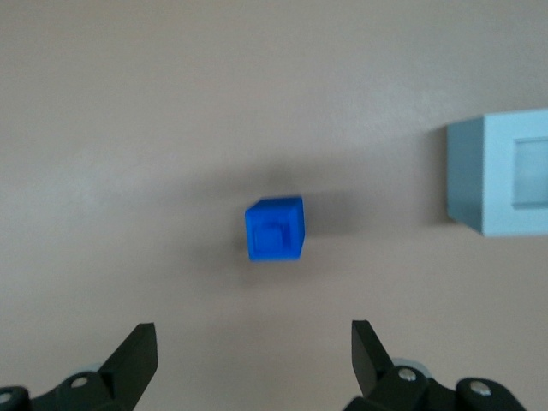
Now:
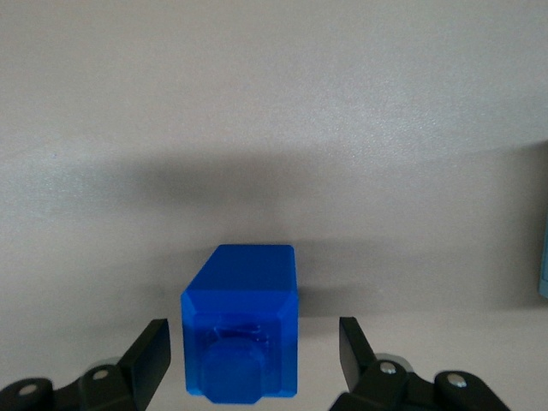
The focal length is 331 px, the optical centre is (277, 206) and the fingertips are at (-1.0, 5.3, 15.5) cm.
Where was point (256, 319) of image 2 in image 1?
[278, 220]
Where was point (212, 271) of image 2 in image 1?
[258, 206]
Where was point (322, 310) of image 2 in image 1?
[320, 233]
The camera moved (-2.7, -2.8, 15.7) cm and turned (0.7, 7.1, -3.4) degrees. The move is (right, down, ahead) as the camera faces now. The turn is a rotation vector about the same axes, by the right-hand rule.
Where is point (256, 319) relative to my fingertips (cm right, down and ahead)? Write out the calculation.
In image 1: (278, 220)
Lens distortion: small
Without the rotation = (278, 220) rotated by (-0.7, -7.1, 3.4) degrees = (236, 223)
Shift in y = 223 - 319 = -96 px
Pixels from centre = 223 - 206 = 17 px
Depth = (focal length × move down - pixels from centre × move ahead) / shift = (331 × (-2.8) - 17 × 15.7) / (-96) = (-926.8 - 266.9) / (-96) = -1193.7 / (-96) = 12.4 cm
Right of the camera = (x - centre x) × depth / focal length = (256 - 277) × 12.4 / 331 = -0.8 cm
Down from the camera = (y - centre y) × depth / focal length = (319 - 206) × 12.4 / 331 = 4.2 cm
Offset = (right, down, depth) - fingertips = (-0.8, 4.2, 12.4) - (-1.0, 5.3, 15.5) = (0.2, -1.1, -3.1) cm
Between the fingers? maybe
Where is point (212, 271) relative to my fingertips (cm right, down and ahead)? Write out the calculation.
In image 1: (258, 206)
Lens distortion: small
Without the rotation = (258, 206) rotated by (-0.7, -7.1, 3.4) degrees = (216, 208)
Shift in y = 208 - 271 = -63 px
Pixels from centre = 208 - 206 = 2 px
Depth = (focal length × move down - pixels from centre × move ahead) / shift = (331 × (-2.8) - 2 × 15.7) / (-63) = (-926.8 - 31.4) / (-63) = -958.2 / (-63) = 15.2 cm
Right of the camera = (x - centre x) × depth / focal length = (212 - 277) × 15.2 / 331 = -3.0 cm
Down from the camera = (y - centre y) × depth / focal length = (271 - 206) × 15.2 / 331 = 3.0 cm
Offset = (right, down, depth) - fingertips = (-3.0, 3.0, 15.2) - (-1.0, 5.3, 15.5) = (-2.0, -2.3, -0.3) cm
Between the fingers? no
